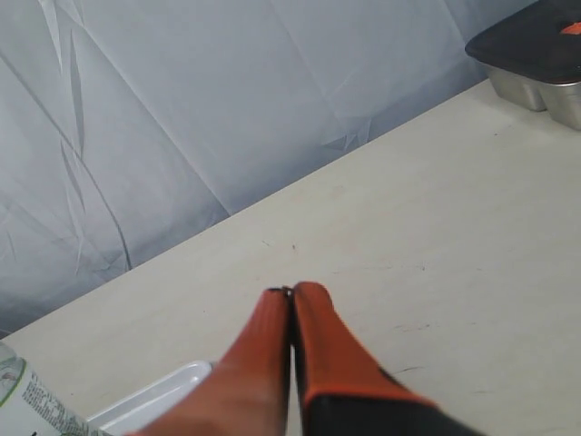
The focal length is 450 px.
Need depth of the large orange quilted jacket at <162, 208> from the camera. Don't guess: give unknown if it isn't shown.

unknown

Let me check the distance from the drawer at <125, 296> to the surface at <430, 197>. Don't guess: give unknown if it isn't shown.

unknown

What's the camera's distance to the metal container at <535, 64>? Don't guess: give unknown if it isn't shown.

47.0 centimeters

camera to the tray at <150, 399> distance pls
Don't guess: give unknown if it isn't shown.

46.0 centimeters

